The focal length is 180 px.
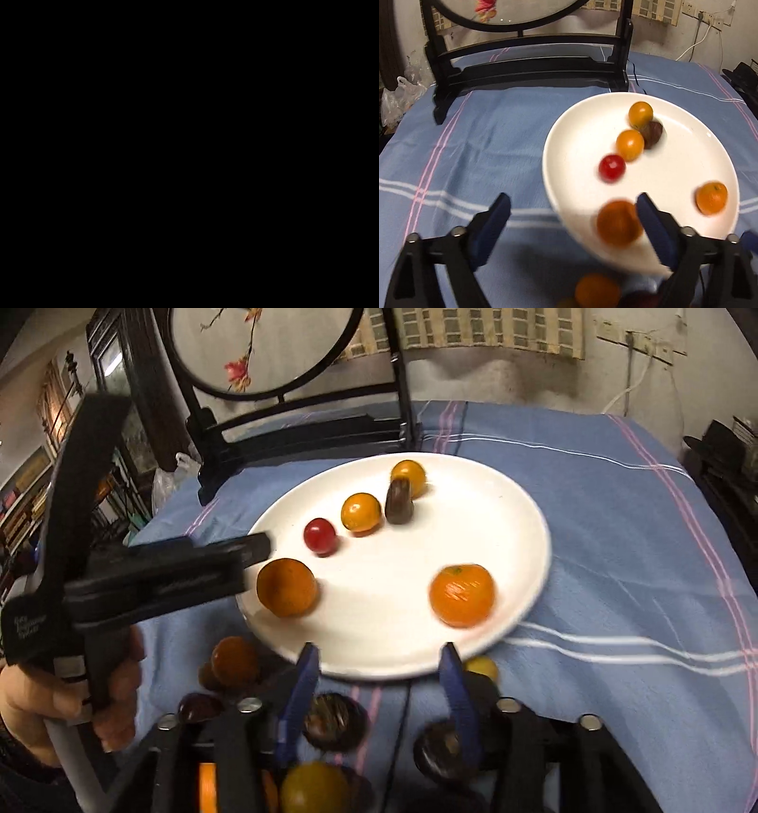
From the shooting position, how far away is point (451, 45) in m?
0.783

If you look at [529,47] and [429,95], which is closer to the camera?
[429,95]

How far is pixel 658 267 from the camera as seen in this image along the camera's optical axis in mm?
113

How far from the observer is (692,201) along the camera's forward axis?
0.173 metres

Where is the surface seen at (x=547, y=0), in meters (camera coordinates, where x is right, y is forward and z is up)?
(-0.034, 0.193, 0.231)

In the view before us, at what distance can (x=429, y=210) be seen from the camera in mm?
161

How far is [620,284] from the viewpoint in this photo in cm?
12.8

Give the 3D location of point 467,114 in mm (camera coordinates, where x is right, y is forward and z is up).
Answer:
(-173, 265, 67)

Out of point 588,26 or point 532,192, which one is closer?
point 532,192

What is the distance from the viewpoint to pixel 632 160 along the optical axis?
0.660ft

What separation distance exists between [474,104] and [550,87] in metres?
0.146

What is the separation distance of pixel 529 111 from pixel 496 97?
3.13 inches

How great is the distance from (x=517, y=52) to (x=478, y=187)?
0.389 meters

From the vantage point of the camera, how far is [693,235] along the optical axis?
0.063m

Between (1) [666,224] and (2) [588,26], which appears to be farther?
(2) [588,26]

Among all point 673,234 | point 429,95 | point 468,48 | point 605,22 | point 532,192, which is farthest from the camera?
point 605,22

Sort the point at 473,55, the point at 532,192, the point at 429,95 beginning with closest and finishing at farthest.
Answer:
the point at 532,192, the point at 429,95, the point at 473,55

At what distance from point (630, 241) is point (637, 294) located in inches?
2.57

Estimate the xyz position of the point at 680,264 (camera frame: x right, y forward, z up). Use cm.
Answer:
(4.3, 4.9, -4.4)

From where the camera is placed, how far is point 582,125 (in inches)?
9.08

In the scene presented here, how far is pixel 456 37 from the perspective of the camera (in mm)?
747

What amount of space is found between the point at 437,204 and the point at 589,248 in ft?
0.548
